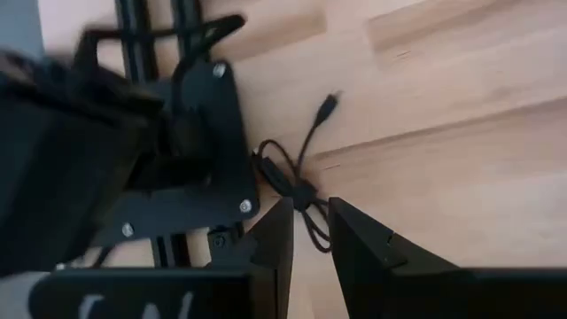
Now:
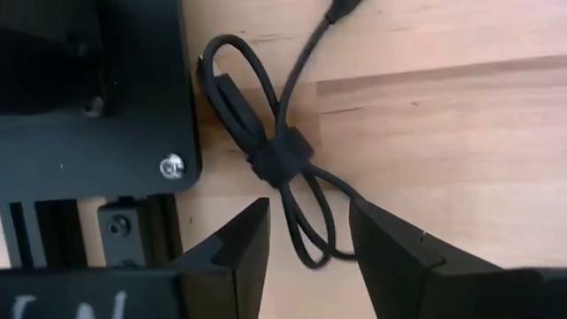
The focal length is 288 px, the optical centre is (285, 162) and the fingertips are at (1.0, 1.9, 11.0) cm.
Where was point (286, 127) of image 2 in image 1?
[301, 180]
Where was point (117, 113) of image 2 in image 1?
[217, 180]
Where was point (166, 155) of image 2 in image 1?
[242, 200]
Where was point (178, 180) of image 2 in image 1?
[248, 213]
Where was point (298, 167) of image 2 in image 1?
[309, 199]
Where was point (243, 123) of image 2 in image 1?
[279, 181]
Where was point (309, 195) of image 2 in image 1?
[319, 215]
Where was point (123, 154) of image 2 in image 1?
[221, 200]
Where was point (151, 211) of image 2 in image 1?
[233, 231]
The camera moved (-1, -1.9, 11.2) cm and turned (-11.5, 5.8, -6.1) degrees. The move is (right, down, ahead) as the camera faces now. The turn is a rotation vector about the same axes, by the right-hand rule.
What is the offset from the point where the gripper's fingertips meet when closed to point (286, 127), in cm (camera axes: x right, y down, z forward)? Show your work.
Same point in image 1: (301, 180)
Lens distortion: small
Corrected for the turn = (301, 180) rotated by (11.5, -5.8, 6.1) degrees = (273, 122)
Disparity in x = 273 - 286 = -13 px
Pixels from centre = 273 - 285 = -12 px
Depth = (focal length * move right - pixels from centre * move ahead) / disparity = (288 * (-1) - (-12) * 11.2) / (-13) = (-288 - (-134.4)) / (-13) = -153.6 / (-13) = 11.8 cm
Right of the camera = (x - centre x) * depth / focal length = (286 - 285) * 11.8 / 288 = 0.0 cm
Down from the camera = (y - centre y) * depth / focal length = (127 - 162) * 11.8 / 288 = -1.4 cm
From the fingertips = (right, down, depth) - fingertips = (0.0, -1.4, 11.8) - (1.0, 1.9, 11.0) = (-1.0, -3.3, 0.8) cm
Is that point where the fingertips would close? no
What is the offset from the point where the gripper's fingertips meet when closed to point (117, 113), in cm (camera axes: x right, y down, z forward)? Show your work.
Same point in image 1: (217, 180)
Lens distortion: small
Corrected for the turn = (217, 180) rotated by (11.5, -5.8, 6.1) degrees = (186, 112)
Disparity in x = 186 - 117 = 69 px
Pixels from centre = 186 - 285 = -99 px
Depth = (focal length * move right - pixels from centre * move ahead) / disparity = (288 * (-1) - (-99) * 11.2) / 69 = (-288 - (-1108.8)) / 69 = 820.8 / 69 = 11.9 cm
Right of the camera = (x - centre x) * depth / focal length = (117 - 285) * 11.9 / 288 = -6.9 cm
Down from the camera = (y - centre y) * depth / focal length = (113 - 162) * 11.9 / 288 = -2.0 cm
From the fingertips = (right, down, depth) - fingertips = (-6.9, -2.0, 11.9) - (1.0, 1.9, 11.0) = (-7.9, -3.9, 0.9) cm
Is that point where the fingertips would close? no
